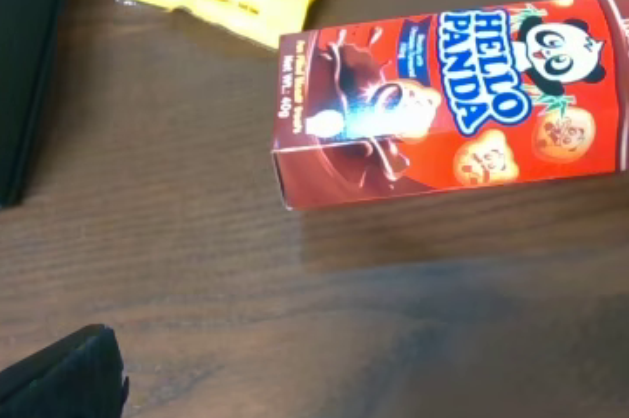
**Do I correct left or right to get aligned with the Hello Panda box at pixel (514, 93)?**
Right.

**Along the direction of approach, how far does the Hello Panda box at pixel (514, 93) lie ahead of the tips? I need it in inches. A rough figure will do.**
4 in.

